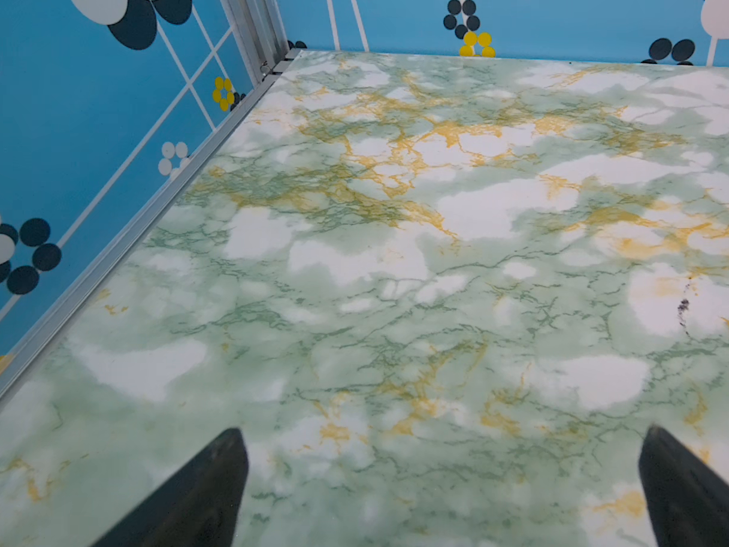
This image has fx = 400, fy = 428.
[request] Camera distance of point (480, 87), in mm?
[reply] 337 mm
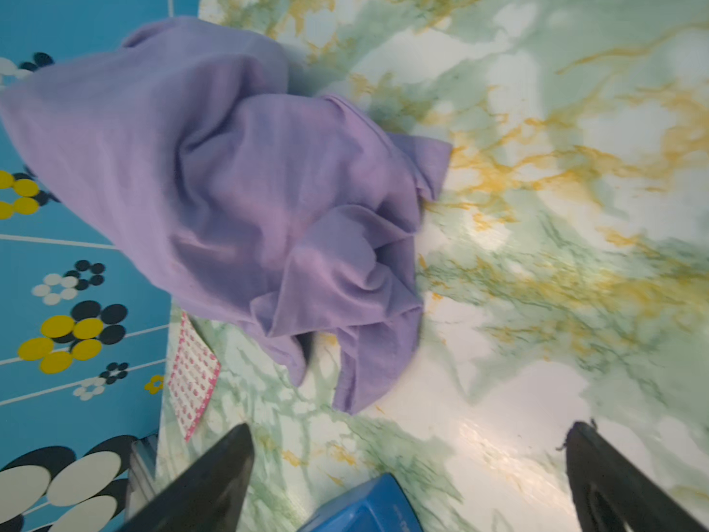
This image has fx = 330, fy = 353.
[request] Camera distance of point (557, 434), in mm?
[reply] 147 mm
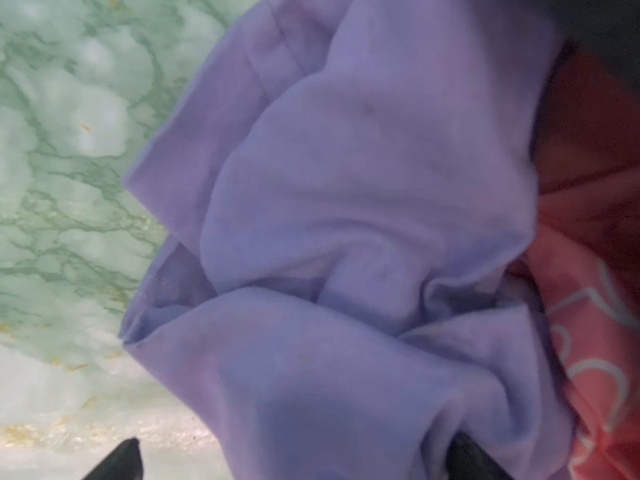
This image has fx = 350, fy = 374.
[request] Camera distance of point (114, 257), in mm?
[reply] 120 mm
